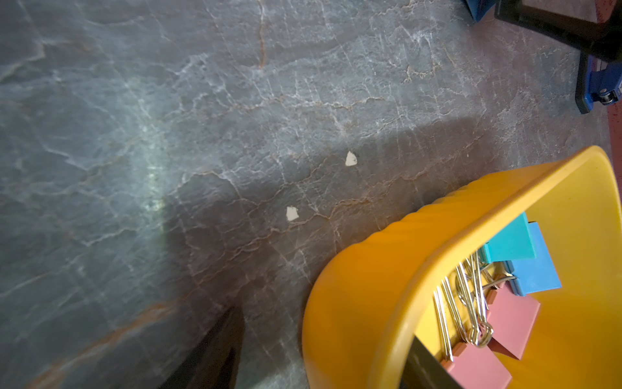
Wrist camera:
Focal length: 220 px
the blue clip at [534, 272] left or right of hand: Right
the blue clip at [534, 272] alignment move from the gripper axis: Right by 0.181m, down by 0.044m
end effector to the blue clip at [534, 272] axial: 0.066m
